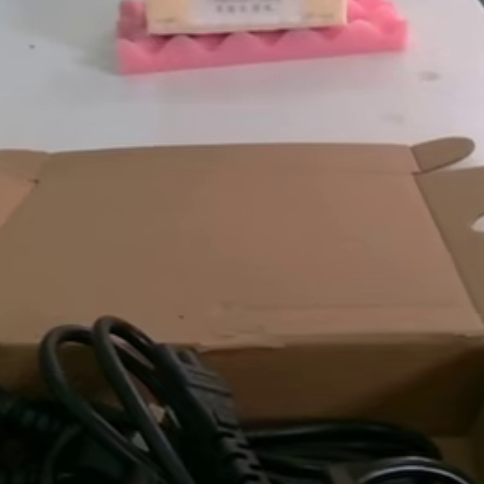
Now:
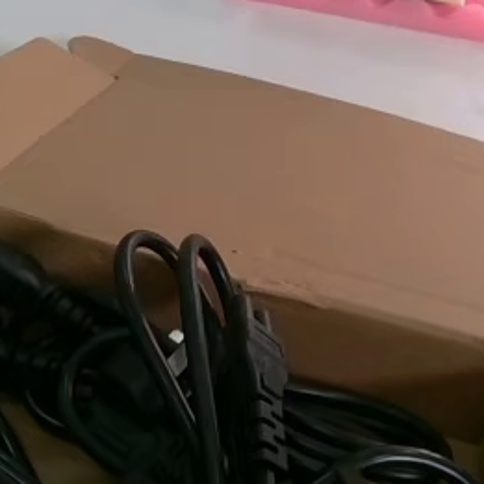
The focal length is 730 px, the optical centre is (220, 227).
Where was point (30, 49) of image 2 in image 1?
out of view
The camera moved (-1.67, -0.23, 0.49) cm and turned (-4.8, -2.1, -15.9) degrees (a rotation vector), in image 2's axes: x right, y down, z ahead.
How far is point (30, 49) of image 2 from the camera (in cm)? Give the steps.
In image 1: out of view, so can't triangulate
Depth ≈ 39.3 cm
